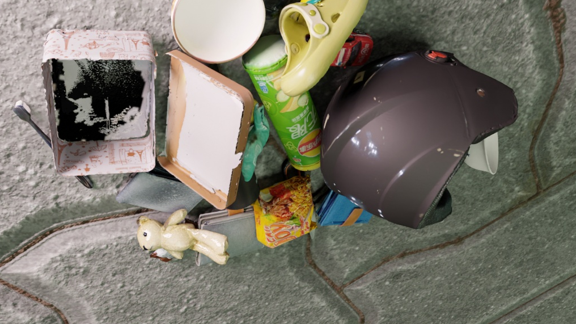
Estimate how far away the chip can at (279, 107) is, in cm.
75.2
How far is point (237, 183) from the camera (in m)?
0.700
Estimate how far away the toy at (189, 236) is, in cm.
83.2
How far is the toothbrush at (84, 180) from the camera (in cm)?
71.7
